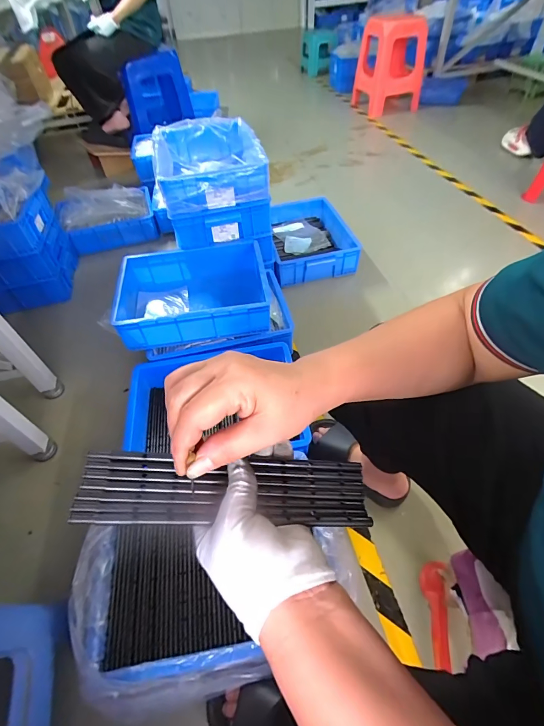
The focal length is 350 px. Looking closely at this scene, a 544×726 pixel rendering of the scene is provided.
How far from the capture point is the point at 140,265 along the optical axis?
107.5 centimetres

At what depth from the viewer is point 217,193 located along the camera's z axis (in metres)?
0.988

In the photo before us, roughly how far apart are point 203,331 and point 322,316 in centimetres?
47.0

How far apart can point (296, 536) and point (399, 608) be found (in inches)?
21.88

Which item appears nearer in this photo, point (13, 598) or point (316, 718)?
point (316, 718)

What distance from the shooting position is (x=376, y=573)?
676mm

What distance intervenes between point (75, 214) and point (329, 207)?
43.28 inches

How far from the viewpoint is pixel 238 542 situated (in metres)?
0.223

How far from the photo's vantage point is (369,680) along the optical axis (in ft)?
0.625

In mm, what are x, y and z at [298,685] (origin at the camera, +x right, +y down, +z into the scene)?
(14, 175, 189)

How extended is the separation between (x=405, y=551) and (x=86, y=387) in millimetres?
871

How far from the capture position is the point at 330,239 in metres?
1.398

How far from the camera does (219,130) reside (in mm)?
1248

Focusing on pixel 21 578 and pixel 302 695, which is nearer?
pixel 302 695

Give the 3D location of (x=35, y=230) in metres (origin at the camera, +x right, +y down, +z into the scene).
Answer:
(-0.782, -0.438, 1.153)

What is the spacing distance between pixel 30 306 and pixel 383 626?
1.458 m

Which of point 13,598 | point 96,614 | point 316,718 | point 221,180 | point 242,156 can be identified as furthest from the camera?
point 242,156

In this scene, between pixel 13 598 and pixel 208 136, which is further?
pixel 208 136

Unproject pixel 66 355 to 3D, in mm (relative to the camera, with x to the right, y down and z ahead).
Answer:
(-852, -29, 1443)

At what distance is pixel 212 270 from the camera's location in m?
1.093

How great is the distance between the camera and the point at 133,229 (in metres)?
1.520

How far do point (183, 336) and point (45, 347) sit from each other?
2.667 ft

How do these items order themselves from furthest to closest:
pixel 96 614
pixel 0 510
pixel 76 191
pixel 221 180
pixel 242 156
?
pixel 76 191 > pixel 242 156 > pixel 221 180 > pixel 0 510 > pixel 96 614
